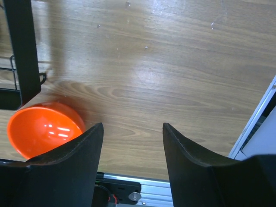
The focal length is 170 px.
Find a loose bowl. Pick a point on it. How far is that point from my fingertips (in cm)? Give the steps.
Where the fingertips would meet: pixel (132, 126), depth ≈ 14.9 cm
Loose bowl: pixel (41, 127), depth ≈ 27.4 cm
Forward = object depth - fingertip depth = 27.4 - 14.9 = 12.5 cm
Right of the fingertips ≈ -15.4 cm
Down from the fingertips ≈ 1.8 cm
Total distance = √(forward² + right² + down²) = √(12.5² + (-15.4)² + 1.8²) = 19.9 cm
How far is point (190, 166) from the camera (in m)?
0.068
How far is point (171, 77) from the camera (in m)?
0.263
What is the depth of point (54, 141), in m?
0.284
